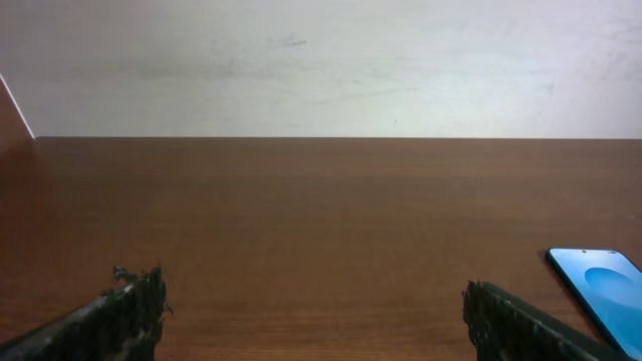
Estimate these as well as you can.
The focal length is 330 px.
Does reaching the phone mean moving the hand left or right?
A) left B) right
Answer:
B) right
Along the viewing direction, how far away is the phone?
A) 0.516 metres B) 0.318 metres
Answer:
B) 0.318 metres
